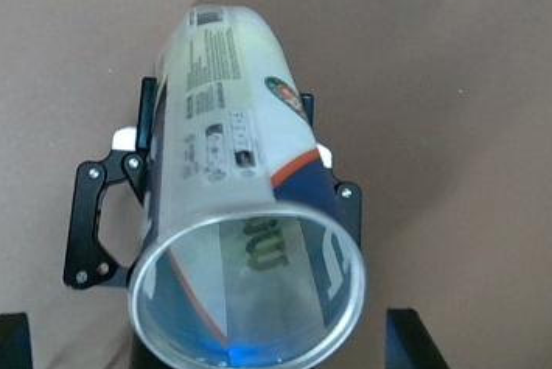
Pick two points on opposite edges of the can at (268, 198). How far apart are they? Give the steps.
Actual size ≈ 6.1 cm
Edges: (150, 184), (336, 207)
Size in the image = √((336 - 150)² + (207 - 184)²) = 187 px
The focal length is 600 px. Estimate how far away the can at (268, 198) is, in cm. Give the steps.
Distance from the camera = focal length × actual size / size in the image = 600 × 6.1 / 187 = 19.6 cm
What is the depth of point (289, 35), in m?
0.378
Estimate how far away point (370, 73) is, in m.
0.389
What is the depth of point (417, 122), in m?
0.402
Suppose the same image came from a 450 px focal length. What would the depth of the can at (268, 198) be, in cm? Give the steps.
Distance from the camera = focal length × actual size / size in the image = 450 × 6.1 / 187 = 14.7 cm
